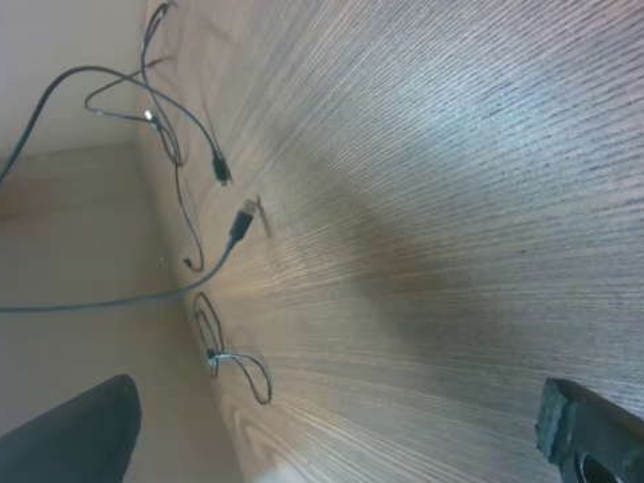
depth reading for the point at (x=435, y=250) (centimetres): 21.7
depth reading for the point at (x=82, y=172) (centimetres): 90.4
depth reading for the point at (x=482, y=380) (centimetres): 21.2
depth reading for the point at (x=490, y=138) (centimetres): 17.0
depth reading for the point at (x=270, y=215) (centimetres): 39.1
depth reading for the point at (x=595, y=430) (centimetres): 7.5
